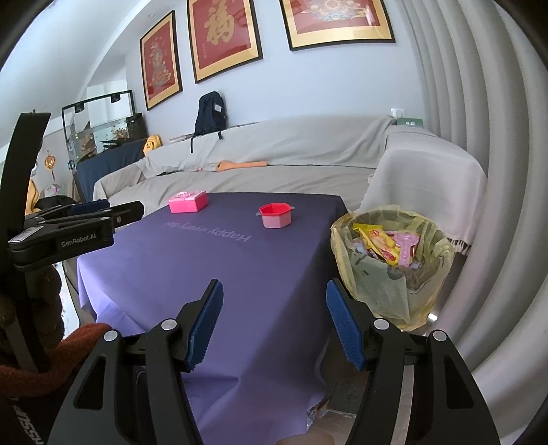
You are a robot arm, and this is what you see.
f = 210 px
Query: For the point at (325, 164) and the point at (247, 276), which is farther from the camera?
1: the point at (247, 276)
2: the point at (325, 164)
Result: 2
Query: For the trash bag at (387, 284) and the point at (369, 367), which is farther from the camera?
1: the point at (369, 367)
2: the trash bag at (387, 284)
Result: 2
Query: For the point at (288, 372) and the point at (188, 254), which is farther from the camera?
1: the point at (188, 254)
2: the point at (288, 372)
Result: 1
